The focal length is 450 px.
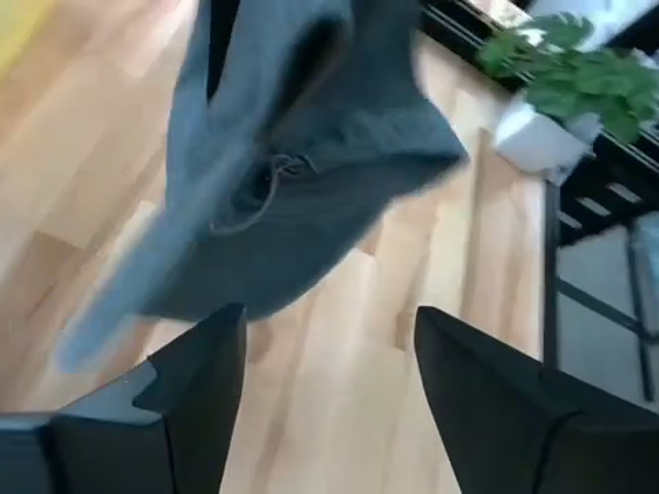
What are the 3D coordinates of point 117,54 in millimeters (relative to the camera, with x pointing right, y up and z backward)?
(-159, 145, -322)

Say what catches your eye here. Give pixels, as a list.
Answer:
- hat (284, 179)

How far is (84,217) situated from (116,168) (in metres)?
0.042

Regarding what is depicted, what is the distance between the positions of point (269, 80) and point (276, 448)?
231 millimetres

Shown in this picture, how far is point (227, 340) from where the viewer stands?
0.264ft

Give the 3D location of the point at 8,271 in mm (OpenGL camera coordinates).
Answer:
(-182, -14, -239)

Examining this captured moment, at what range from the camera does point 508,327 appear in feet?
1.331

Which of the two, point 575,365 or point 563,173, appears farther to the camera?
point 575,365

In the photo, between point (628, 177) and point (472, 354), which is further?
point (628, 177)

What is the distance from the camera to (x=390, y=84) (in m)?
0.147

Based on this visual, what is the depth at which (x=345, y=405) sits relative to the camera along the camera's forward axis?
1.001 ft

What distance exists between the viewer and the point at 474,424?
0.265 feet

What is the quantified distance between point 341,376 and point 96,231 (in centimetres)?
18.9

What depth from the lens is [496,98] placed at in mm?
535

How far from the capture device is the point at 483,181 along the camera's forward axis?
467 mm

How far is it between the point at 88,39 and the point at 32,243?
0.545 feet

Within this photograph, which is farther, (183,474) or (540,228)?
(540,228)

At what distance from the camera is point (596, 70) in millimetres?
391
